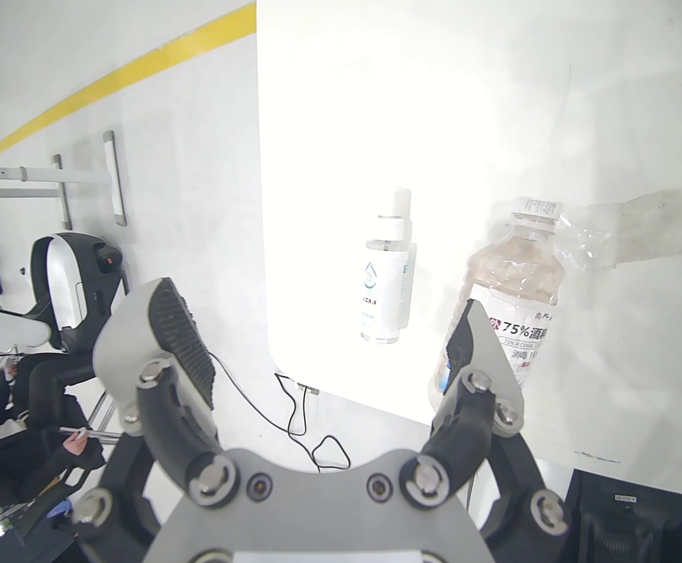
1. does the spot at pixel (187, 282) sit closer to the lens than the spot at pixel (277, 128) does
No
2. So how far away from us is the spot at pixel (173, 436) in this picture?
6.7 cm
3. Camera distance of the spot at pixel (239, 96)?
103.6 cm
